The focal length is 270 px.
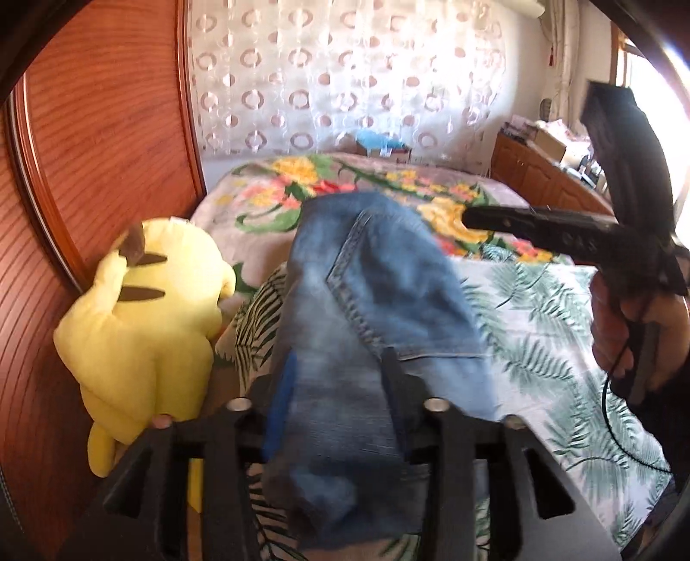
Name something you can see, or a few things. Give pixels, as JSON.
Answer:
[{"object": "bright window", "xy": [634, 56]}, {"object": "curved raised moulding", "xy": [99, 143]}]

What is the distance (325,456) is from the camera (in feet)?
0.35

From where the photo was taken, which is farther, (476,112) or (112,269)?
(476,112)

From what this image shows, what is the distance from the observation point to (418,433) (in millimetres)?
69

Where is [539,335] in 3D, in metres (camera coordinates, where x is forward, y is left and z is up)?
(0.235, -0.225, -0.051)

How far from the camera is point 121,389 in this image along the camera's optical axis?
207mm

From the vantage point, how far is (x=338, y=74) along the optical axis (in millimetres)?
1272

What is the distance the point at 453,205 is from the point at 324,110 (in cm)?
110.9

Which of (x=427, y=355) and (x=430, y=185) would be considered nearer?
(x=427, y=355)

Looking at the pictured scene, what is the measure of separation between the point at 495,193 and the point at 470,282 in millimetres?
1112

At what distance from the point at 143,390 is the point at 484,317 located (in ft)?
1.28

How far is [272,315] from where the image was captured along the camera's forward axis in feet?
0.78

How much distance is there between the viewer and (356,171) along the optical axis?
3.487 ft

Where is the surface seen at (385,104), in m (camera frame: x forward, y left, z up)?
(1.447, -0.311, 1.234)

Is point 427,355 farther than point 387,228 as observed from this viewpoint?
No

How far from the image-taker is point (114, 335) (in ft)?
0.75

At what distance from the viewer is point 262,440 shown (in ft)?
0.22

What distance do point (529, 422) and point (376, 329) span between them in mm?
171
